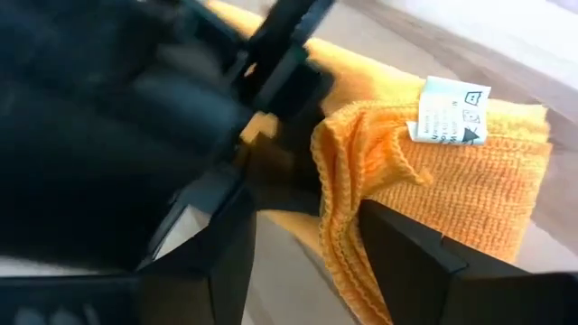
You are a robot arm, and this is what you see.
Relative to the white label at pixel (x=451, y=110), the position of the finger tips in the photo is lower.
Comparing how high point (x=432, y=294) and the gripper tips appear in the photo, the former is lower.
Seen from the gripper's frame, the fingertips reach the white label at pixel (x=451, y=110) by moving 5 cm to the right, 3 cm up and 1 cm forward.
